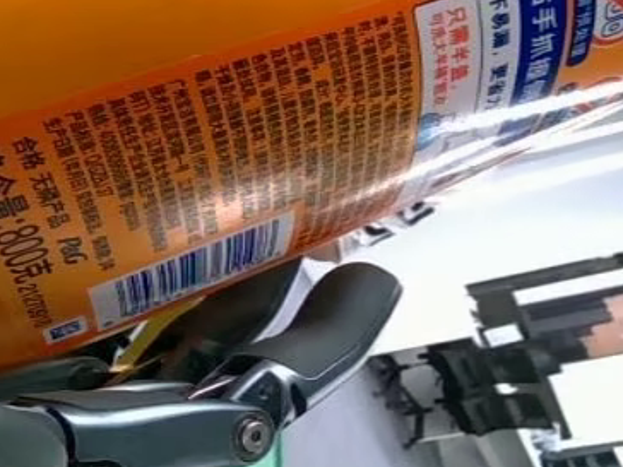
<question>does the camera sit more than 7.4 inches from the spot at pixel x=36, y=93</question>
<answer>Nope</answer>
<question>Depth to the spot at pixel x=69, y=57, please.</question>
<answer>About 3.5 inches</answer>
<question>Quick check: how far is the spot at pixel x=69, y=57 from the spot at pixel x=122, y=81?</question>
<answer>About 0.3 inches</answer>
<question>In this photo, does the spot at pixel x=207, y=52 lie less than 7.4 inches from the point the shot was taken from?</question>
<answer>Yep</answer>
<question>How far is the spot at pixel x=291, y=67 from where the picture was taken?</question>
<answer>About 4.1 inches</answer>
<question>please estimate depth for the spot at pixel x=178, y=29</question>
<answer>About 3.8 inches</answer>
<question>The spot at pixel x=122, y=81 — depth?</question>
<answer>About 3.7 inches</answer>
